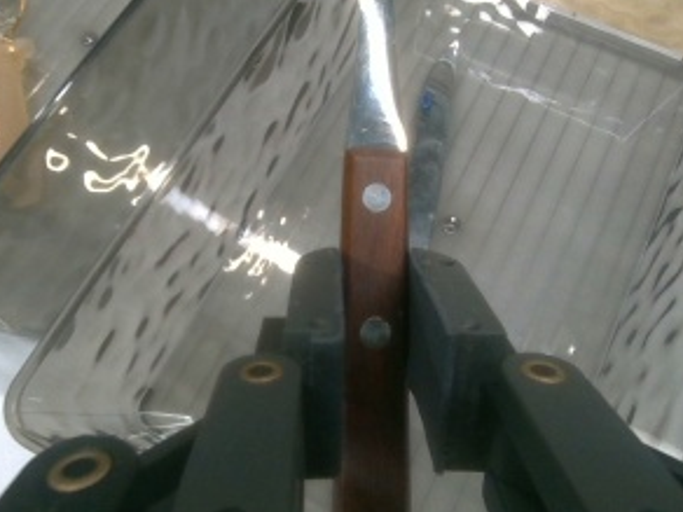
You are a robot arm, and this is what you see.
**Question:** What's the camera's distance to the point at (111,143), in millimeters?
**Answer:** approx. 177 mm

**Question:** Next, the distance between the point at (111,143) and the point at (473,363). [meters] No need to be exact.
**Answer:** approx. 0.16 m

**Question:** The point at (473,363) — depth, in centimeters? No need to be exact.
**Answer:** approx. 7 cm

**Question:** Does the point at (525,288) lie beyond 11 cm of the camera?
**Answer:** yes

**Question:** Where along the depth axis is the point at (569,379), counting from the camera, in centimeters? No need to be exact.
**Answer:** approx. 7 cm

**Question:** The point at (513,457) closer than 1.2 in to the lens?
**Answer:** no

